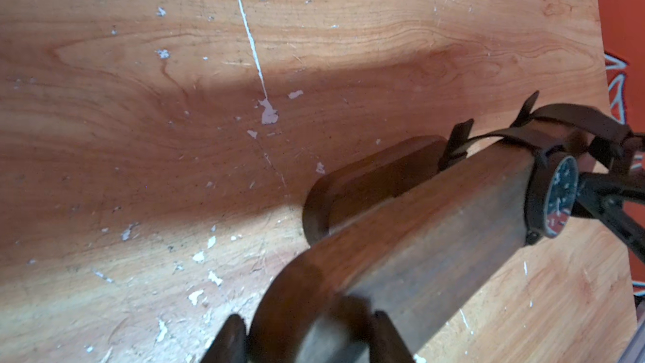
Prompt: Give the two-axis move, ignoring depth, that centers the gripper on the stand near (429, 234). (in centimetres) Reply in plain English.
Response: Go 4cm right and 1cm up.

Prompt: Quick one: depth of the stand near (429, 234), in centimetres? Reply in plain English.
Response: About 11cm from the camera.

